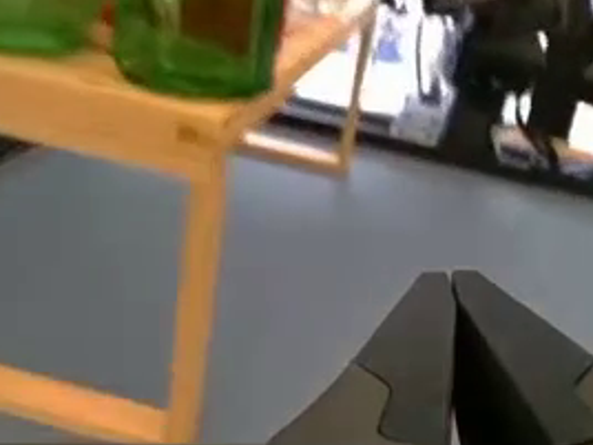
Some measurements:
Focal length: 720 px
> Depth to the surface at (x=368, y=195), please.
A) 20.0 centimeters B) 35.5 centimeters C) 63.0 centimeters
C)
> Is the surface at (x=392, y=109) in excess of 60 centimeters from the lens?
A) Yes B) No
A)
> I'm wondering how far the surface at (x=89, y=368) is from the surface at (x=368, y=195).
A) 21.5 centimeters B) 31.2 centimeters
B)
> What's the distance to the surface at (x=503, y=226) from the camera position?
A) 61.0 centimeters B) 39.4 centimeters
A)
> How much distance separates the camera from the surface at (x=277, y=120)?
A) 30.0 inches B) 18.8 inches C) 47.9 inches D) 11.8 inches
A)
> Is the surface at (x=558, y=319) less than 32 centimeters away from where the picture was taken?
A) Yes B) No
B)
